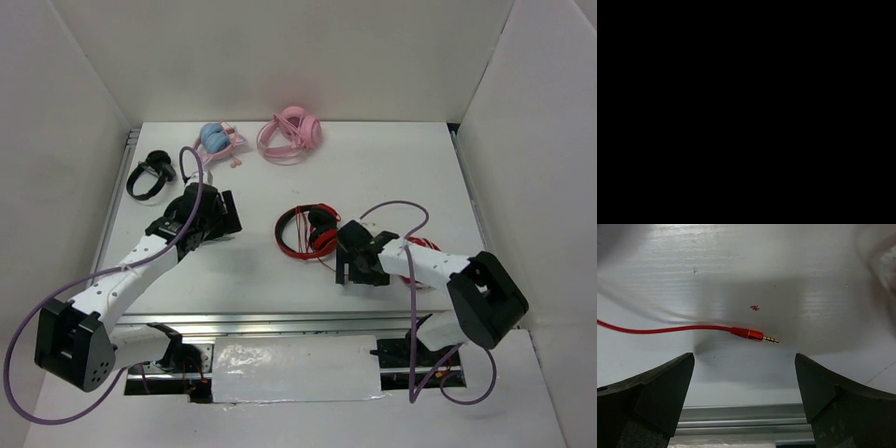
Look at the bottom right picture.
- Check the distance from my fingertips to the metal rail at pixel (742, 415). In centimetres, please. Use a full sentence.
- The Euclidean distance from the gripper fingertips to the metal rail at pixel (742, 415) is 8.7 centimeters.
